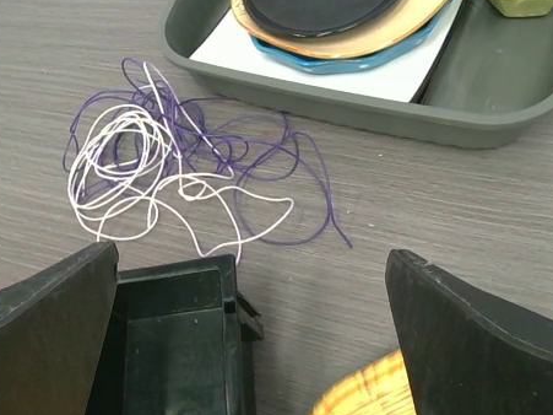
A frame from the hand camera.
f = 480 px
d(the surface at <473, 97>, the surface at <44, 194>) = 40 cm
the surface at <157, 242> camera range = 41 cm
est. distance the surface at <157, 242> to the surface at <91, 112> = 18 cm
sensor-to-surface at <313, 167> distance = 41 cm
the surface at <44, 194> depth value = 46 cm
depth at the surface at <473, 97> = 40 cm
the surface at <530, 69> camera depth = 40 cm
